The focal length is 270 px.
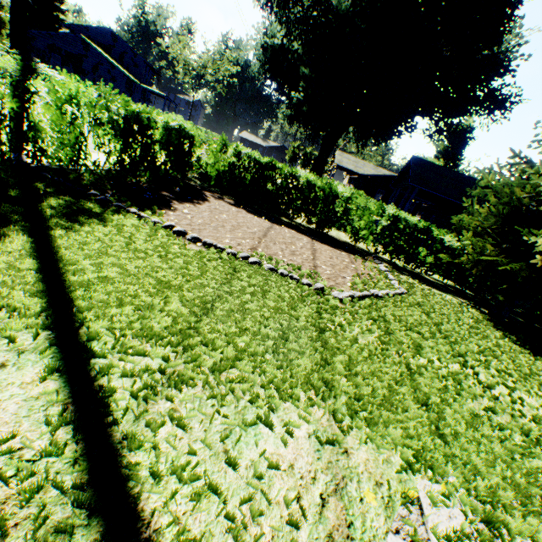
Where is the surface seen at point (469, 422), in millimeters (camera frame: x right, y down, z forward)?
(2227, 1695, 3039)

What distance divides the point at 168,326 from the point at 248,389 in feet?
3.37

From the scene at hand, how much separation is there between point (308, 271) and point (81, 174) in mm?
4994

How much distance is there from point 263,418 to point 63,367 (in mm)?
1518

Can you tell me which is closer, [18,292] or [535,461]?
[18,292]

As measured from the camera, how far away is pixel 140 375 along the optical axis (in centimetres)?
211

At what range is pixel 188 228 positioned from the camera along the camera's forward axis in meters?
5.55

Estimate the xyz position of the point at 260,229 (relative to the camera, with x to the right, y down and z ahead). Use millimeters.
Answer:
(-300, -1186, 7668)

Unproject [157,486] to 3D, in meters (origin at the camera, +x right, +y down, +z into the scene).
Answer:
(-0.64, 1.23, 1.54)

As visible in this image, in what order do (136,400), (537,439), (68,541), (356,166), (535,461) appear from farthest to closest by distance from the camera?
(356,166), (537,439), (535,461), (136,400), (68,541)

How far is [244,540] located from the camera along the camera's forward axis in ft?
4.82

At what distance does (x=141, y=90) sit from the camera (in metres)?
46.2

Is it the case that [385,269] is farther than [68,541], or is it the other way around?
[385,269]

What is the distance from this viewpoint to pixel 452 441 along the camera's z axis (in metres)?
2.67

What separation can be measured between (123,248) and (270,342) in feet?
7.84

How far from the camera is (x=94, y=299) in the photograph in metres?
2.64

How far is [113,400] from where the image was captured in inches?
72.9

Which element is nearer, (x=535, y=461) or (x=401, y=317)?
(x=535, y=461)

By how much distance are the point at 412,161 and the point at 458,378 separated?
19.7 m

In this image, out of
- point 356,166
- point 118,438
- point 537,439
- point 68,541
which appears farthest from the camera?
point 356,166

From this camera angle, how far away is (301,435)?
7.15 ft

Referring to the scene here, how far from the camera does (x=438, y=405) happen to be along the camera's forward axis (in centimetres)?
311

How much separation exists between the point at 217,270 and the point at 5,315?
240cm
